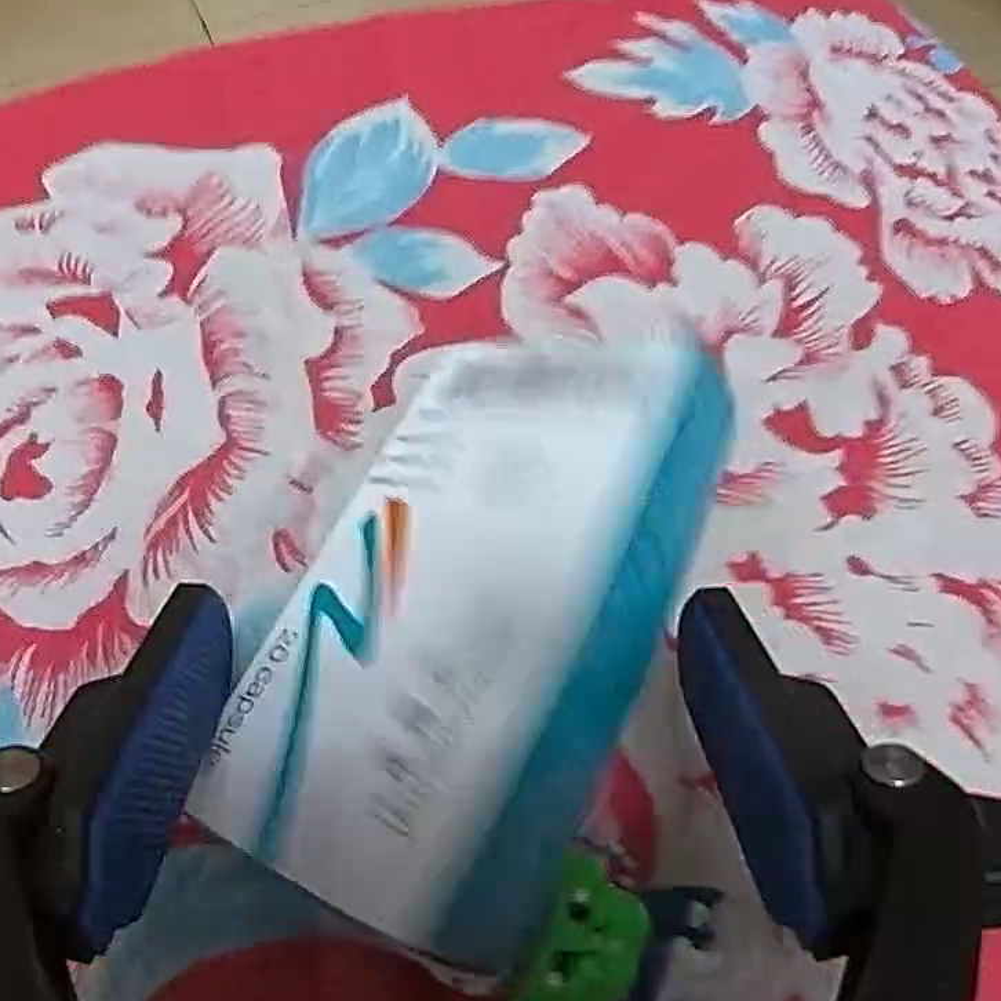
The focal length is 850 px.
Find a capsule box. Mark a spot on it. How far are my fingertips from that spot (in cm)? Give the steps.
Where the fingertips would meet: at (462, 603), depth ≈ 13.1 cm
Capsule box: at (490, 643), depth ≈ 10.3 cm
Ahead = object depth - fingertip depth = 10.3 - 13.1 = -2.8 cm
Right of the fingertips ≈ 0.4 cm
Down from the fingertips ≈ -0.2 cm
Total distance = √(ahead² + right² + down²) = √((-2.8)² + 0.4² + (-0.2)²) = 2.8 cm
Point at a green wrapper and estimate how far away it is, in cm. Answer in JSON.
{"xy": [586, 967], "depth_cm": 9.1}
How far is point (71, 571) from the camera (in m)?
0.134
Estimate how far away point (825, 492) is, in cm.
15.5
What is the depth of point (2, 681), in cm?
12.1
